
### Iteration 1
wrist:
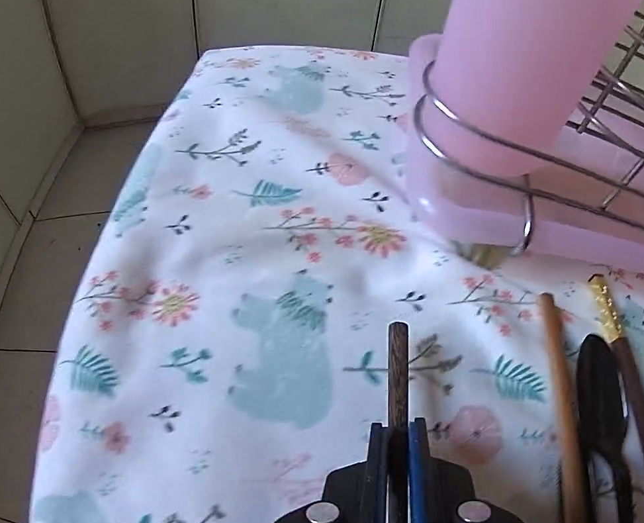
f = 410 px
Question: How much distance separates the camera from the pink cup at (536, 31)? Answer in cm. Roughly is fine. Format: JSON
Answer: {"result_cm": 10}

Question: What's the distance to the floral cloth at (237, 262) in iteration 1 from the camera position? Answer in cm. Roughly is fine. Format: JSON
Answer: {"result_cm": 17}

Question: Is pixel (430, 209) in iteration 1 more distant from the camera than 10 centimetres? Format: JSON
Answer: {"result": true}


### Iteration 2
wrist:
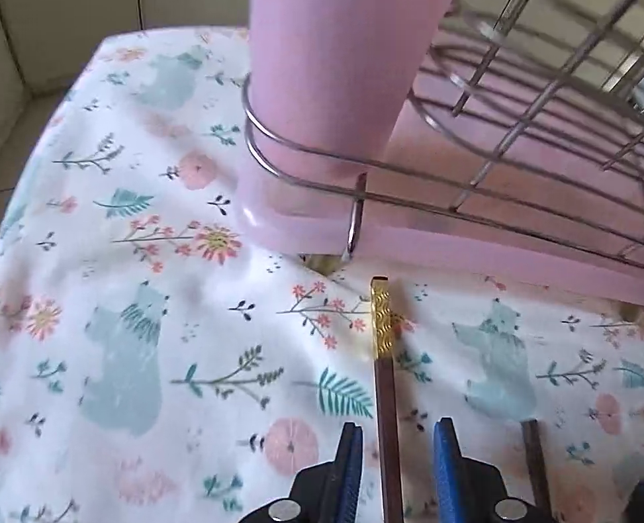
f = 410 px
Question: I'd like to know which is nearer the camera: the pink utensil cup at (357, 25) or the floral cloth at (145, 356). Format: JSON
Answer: {"result": "pink utensil cup"}

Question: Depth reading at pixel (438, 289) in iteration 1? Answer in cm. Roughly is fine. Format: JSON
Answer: {"result_cm": 17}

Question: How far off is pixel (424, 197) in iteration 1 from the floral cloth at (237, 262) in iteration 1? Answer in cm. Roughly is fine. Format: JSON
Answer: {"result_cm": 8}

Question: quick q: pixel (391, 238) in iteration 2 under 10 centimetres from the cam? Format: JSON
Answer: {"result": false}

